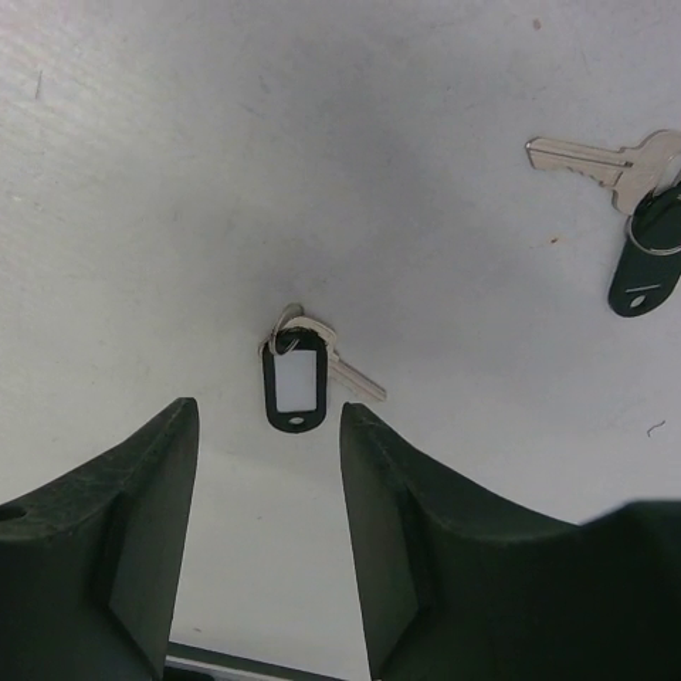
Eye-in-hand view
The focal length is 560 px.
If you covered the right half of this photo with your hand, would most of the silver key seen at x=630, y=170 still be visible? No.
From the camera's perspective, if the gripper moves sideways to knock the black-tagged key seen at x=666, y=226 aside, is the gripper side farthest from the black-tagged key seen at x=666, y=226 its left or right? Left.
